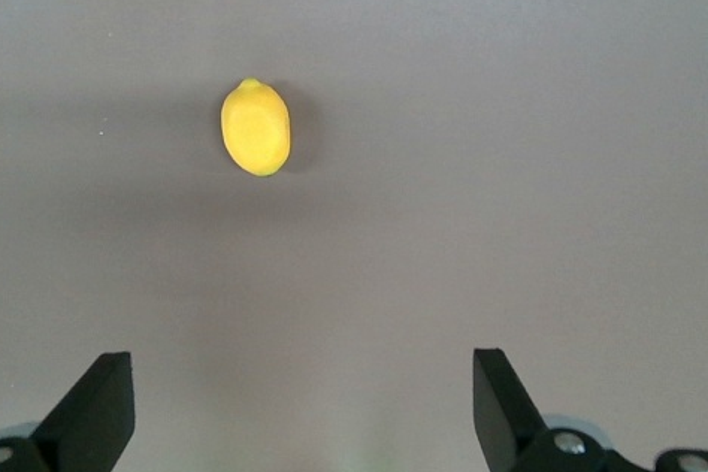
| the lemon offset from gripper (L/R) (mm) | left 62 |
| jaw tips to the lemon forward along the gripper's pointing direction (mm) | 361 |
